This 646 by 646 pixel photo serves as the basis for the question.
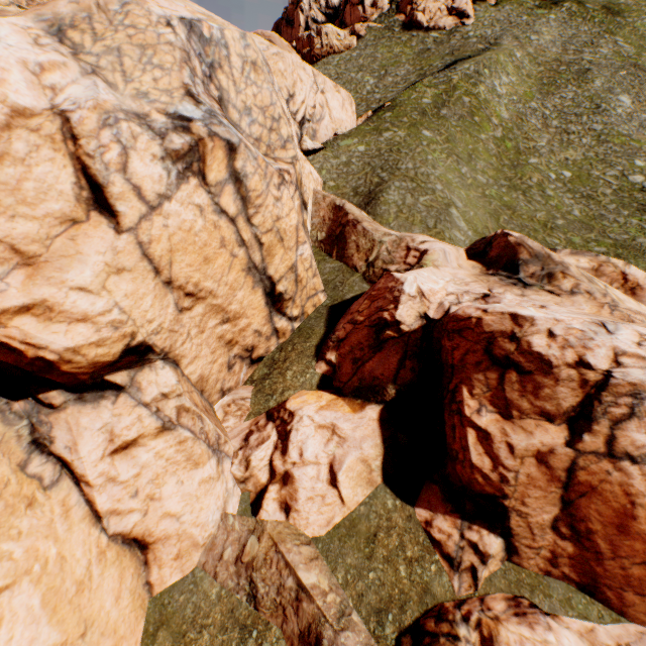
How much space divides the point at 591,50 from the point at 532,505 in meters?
68.7

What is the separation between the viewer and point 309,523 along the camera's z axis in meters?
12.3

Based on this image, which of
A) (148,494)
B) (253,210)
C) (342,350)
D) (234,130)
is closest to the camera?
(148,494)

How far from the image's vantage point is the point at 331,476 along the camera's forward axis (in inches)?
511

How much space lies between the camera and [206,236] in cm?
1230

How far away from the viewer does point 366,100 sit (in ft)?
164

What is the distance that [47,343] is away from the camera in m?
8.96

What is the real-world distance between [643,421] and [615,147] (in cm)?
3872

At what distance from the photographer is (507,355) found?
1206 centimetres

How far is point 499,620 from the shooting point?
9.63 m

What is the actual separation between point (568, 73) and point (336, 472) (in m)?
61.5

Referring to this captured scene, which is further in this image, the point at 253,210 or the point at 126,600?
the point at 253,210

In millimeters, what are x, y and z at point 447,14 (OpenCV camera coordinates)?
(22758, -56297, 58969)

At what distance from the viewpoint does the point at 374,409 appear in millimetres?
14844

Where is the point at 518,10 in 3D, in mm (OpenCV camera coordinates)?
(34845, -55734, 57625)

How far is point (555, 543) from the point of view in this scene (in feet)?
35.0

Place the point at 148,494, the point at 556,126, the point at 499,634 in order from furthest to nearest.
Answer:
the point at 556,126 → the point at 148,494 → the point at 499,634

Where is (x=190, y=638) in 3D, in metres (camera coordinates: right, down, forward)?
(-4.21, 9.99, 10.23)

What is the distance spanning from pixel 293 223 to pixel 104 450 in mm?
12721

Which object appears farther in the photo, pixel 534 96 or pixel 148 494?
pixel 534 96

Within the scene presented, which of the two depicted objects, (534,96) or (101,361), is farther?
(534,96)

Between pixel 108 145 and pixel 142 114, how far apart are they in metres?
1.87

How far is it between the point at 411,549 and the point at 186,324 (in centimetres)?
1182
